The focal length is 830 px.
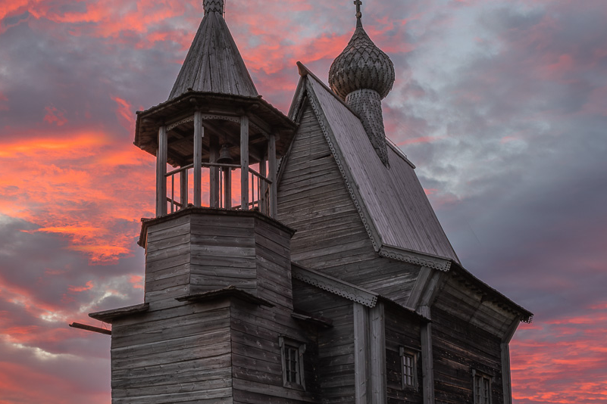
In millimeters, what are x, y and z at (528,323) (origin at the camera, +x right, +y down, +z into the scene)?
(8478, 4598, 31997)

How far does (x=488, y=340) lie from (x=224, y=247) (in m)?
13.6

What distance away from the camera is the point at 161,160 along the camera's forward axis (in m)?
21.1

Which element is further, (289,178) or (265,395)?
(289,178)

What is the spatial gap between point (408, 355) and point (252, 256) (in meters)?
5.97

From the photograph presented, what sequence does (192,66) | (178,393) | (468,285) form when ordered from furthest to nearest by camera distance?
(468,285), (192,66), (178,393)

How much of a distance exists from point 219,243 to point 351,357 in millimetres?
4707

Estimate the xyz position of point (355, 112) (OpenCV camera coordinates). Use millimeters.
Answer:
(2076, -3582, 33332)

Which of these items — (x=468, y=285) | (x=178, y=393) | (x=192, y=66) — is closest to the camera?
(x=178, y=393)

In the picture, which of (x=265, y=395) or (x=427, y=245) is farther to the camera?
(x=427, y=245)

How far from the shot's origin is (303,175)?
2632 centimetres

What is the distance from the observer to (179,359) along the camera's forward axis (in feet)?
60.9

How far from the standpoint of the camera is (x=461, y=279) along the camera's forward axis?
83.2 feet

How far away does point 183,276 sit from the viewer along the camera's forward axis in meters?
19.0

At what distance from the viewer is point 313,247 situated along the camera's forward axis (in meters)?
25.7

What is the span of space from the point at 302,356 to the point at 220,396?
3.57 m

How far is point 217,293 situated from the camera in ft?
59.1

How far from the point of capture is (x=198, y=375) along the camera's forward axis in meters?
18.2

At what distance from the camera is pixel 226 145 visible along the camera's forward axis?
23360 mm

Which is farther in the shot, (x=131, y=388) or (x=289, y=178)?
(x=289, y=178)

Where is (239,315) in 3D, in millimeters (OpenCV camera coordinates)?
(-1434, 2528, 18451)

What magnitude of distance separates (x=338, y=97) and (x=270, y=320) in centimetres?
1576

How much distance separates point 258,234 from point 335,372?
4278mm
